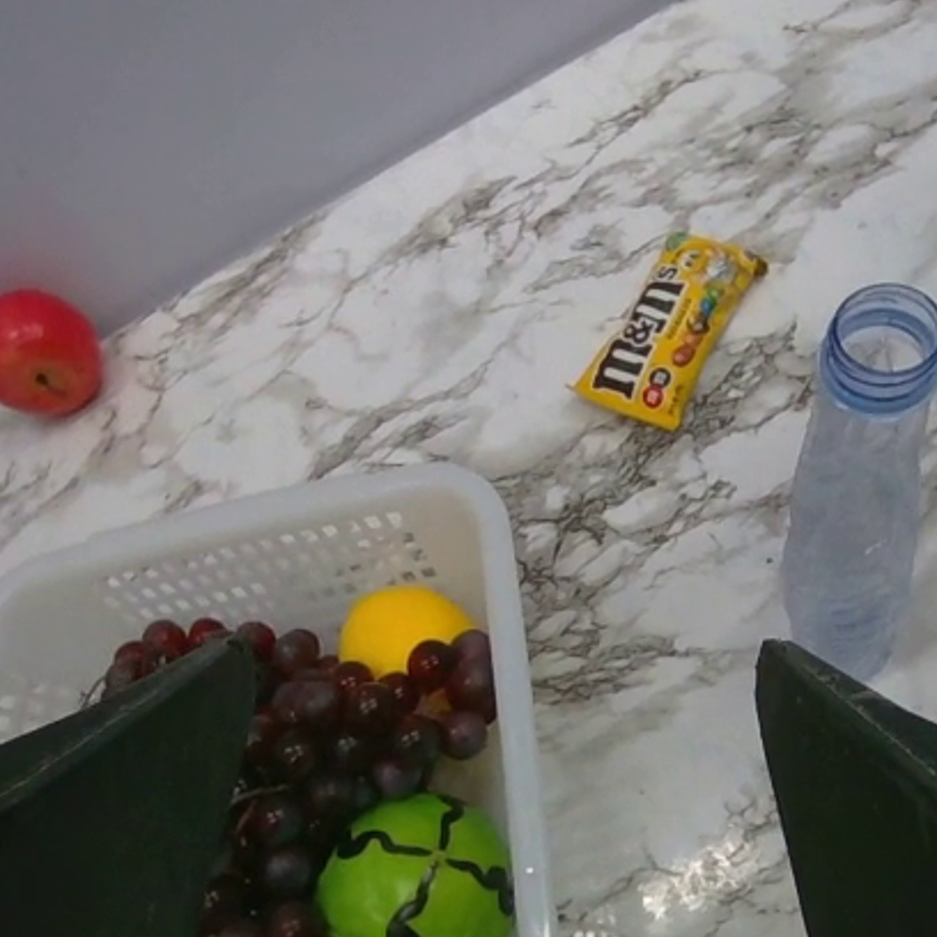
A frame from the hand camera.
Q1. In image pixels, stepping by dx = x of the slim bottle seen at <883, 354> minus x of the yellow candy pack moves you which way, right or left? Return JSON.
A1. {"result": "right"}

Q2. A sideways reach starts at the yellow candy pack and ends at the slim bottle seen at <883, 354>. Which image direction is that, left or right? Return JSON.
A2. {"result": "right"}

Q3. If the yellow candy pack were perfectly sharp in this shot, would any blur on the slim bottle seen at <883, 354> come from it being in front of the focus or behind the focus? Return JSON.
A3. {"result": "in front of the focus"}

